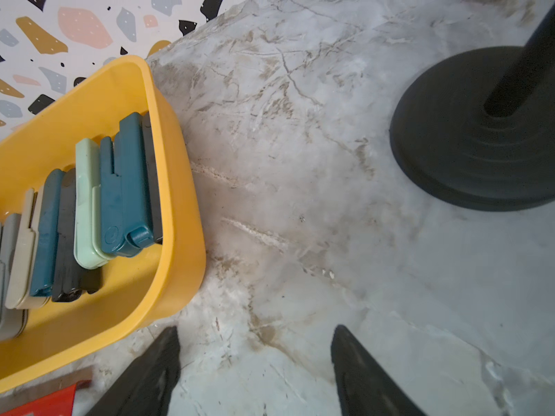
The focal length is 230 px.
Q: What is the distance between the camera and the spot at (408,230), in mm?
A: Somewhere near 173 mm.
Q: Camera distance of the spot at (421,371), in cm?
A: The camera is 14.8 cm from the spot at (421,371).
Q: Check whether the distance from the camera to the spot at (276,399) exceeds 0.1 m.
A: yep
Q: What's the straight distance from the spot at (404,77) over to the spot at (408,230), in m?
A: Somewhere around 0.126 m.
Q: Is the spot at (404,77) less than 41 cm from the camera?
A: yep
